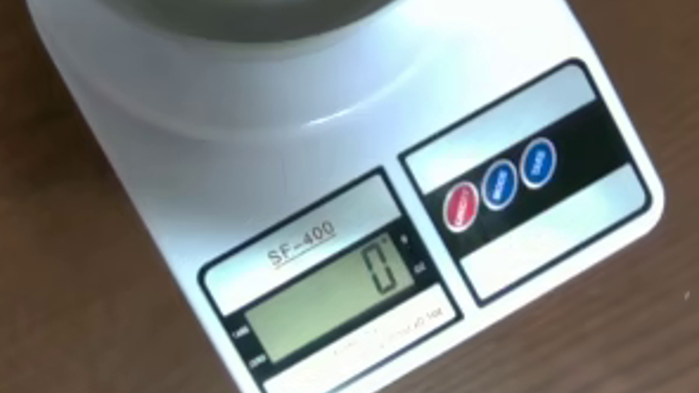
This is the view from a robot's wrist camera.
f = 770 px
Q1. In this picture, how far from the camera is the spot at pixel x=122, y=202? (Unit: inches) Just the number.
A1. 10.2

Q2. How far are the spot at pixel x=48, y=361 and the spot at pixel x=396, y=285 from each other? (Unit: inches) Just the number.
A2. 4.7

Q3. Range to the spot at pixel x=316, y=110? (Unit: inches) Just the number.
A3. 9.2

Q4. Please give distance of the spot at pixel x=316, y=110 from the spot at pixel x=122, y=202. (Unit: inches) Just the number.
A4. 3.0

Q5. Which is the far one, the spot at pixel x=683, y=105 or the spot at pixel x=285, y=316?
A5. spot at pixel x=683, y=105

